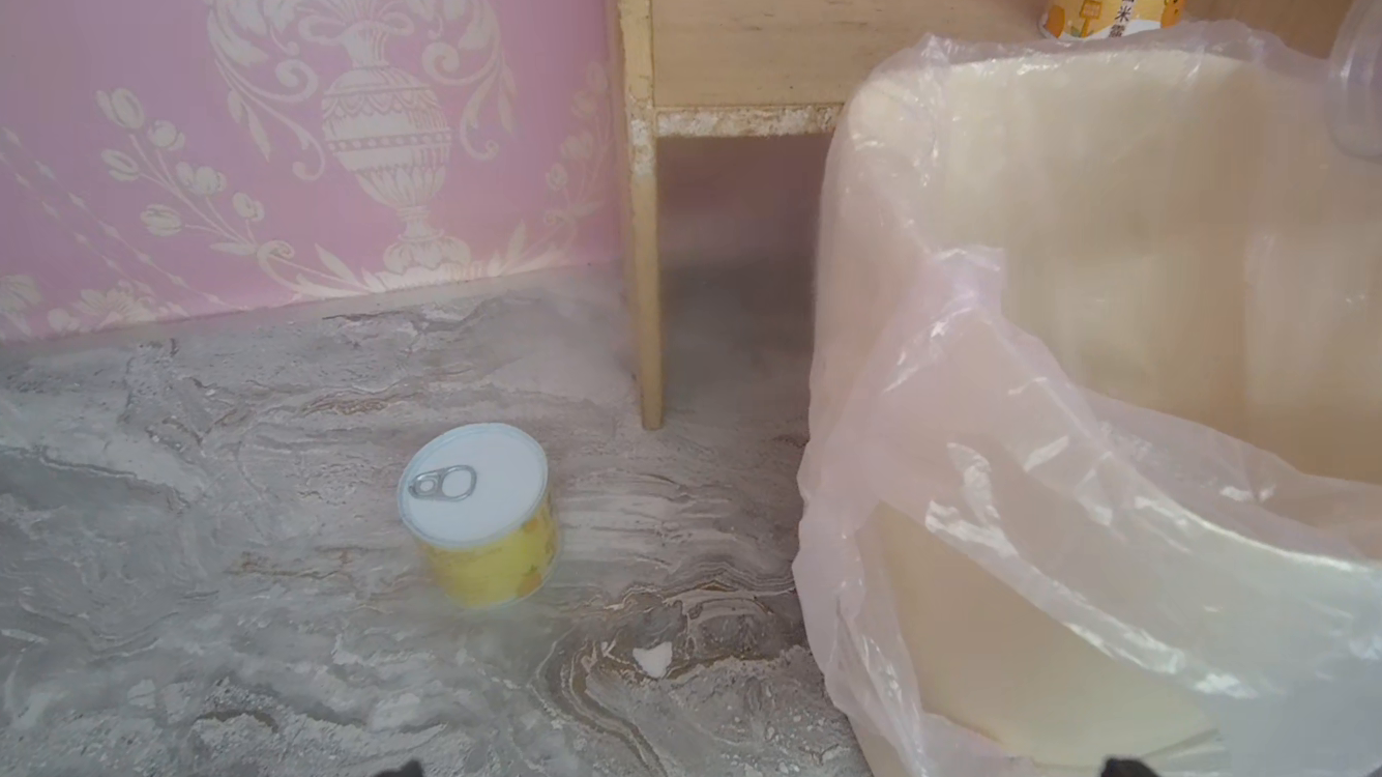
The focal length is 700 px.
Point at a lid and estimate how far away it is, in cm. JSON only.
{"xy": [475, 476], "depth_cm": 36.9}
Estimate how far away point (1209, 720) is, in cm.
15.5
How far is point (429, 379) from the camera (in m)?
0.49
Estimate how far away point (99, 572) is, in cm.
38.3
